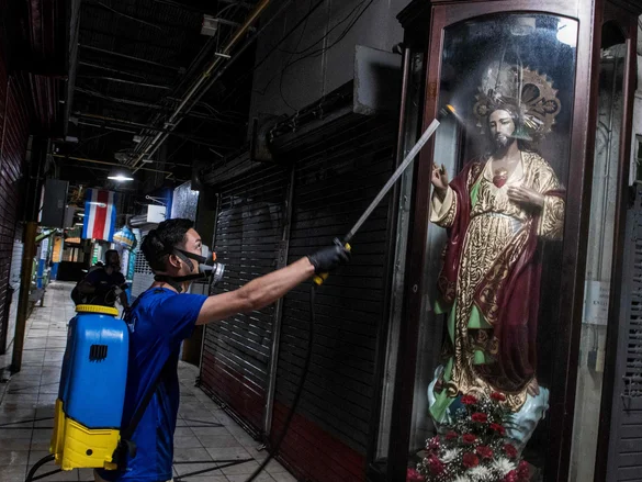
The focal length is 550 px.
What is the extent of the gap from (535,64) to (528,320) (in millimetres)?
1796

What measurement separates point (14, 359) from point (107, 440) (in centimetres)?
950

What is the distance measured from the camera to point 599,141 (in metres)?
3.91

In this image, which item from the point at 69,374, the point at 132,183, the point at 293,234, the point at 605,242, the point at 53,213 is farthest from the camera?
the point at 132,183

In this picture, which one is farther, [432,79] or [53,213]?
[53,213]

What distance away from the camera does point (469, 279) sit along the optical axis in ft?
13.0

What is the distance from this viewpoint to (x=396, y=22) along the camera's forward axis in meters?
5.99

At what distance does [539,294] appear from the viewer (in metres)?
3.75

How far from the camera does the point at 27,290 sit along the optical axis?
37.8 ft

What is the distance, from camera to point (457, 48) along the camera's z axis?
13.2 feet

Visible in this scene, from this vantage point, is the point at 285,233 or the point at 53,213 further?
the point at 53,213

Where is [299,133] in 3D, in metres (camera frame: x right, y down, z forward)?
(-0.26, -1.28, 6.60)

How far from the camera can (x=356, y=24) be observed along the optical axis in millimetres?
6867

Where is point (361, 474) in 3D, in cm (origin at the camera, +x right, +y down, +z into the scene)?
(39, 223, 528)

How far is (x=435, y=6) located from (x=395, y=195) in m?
1.38

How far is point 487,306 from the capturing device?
3902 millimetres

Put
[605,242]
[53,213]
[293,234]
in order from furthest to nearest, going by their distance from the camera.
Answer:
[53,213]
[293,234]
[605,242]

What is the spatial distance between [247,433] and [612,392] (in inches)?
220

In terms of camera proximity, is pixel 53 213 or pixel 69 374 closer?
pixel 69 374

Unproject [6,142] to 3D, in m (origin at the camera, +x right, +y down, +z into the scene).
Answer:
(-4.07, -1.28, 7.27)

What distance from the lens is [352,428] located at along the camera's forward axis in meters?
5.55

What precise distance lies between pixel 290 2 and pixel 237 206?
3.58 meters

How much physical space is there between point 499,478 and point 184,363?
11.0 meters
